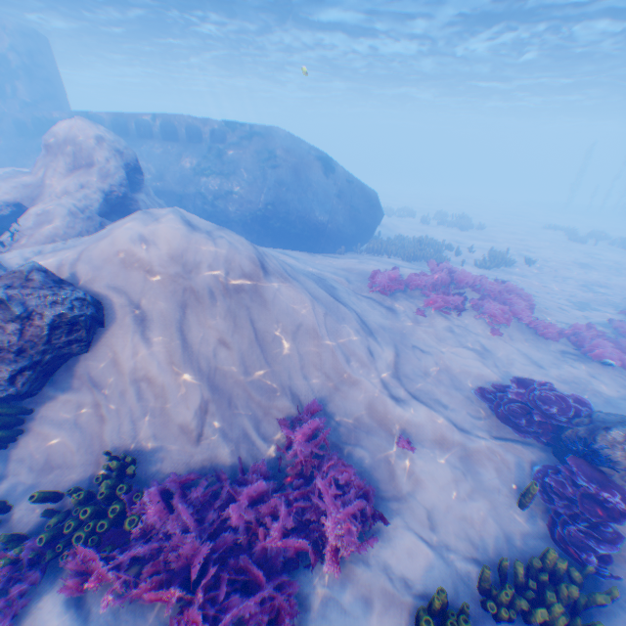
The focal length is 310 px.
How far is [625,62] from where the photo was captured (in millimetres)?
23266

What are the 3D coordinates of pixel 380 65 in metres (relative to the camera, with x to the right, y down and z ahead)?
(6.17, -22.52, 28.42)

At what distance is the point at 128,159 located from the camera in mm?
10922

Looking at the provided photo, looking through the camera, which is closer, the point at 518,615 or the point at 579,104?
the point at 518,615

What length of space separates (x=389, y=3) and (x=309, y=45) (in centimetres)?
984

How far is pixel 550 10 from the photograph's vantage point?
639 inches

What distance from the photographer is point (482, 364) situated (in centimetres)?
939

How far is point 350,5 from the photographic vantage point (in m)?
17.2

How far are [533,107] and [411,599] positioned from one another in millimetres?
59775

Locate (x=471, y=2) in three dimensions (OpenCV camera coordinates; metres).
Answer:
(8.12, -15.86, 15.98)

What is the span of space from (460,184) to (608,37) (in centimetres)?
6345

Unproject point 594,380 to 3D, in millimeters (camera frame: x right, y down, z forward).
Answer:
(8423, 2007, 9375)

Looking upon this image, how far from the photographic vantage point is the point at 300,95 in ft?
157

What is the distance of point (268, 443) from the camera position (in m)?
6.29

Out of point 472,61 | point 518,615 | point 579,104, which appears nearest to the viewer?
point 518,615

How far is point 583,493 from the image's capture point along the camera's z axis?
5391 millimetres

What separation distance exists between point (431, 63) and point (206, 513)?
34.9 m

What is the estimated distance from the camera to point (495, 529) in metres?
5.43

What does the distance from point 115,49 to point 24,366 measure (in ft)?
124

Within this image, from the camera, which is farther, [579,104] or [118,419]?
[579,104]

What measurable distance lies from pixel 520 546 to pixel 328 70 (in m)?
39.1

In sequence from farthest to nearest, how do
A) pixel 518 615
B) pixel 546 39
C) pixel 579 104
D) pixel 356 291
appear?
pixel 579 104 → pixel 546 39 → pixel 356 291 → pixel 518 615

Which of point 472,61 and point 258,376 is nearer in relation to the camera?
point 258,376
